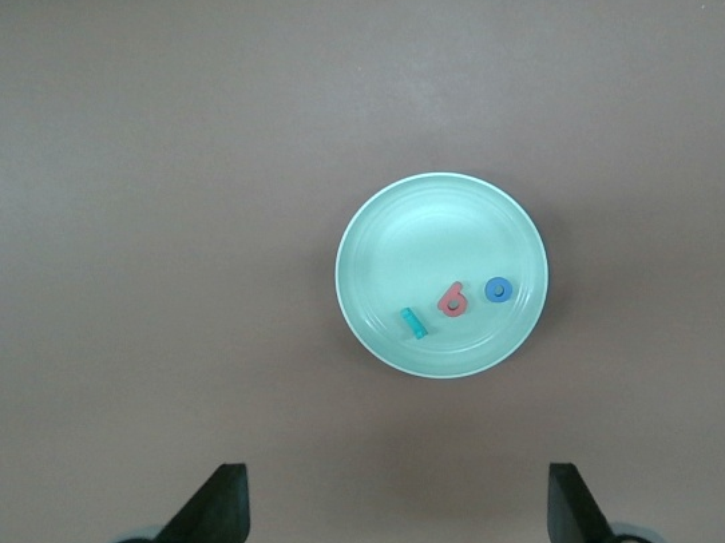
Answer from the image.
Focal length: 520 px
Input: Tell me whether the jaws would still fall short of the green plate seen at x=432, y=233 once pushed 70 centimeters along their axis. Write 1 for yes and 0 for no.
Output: 0
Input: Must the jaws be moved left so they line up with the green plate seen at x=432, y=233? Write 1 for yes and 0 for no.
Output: 0
